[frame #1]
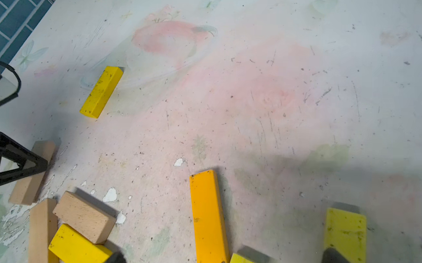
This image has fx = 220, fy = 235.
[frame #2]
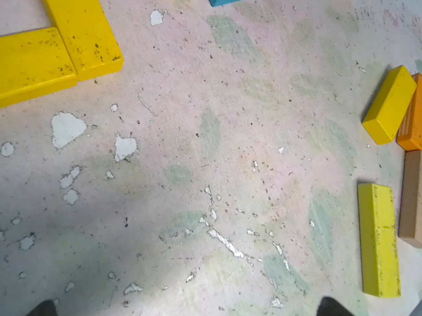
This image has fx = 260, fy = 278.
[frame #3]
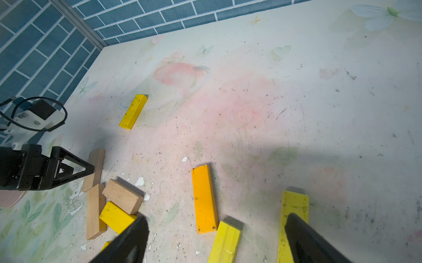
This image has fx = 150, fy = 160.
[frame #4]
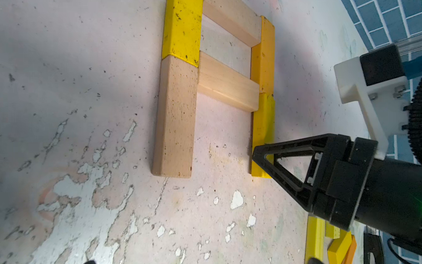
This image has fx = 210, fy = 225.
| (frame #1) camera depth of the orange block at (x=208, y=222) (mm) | 221 |
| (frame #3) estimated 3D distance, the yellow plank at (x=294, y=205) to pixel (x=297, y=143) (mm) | 88 |
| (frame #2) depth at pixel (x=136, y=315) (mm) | 150 |
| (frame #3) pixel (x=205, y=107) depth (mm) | 320 |
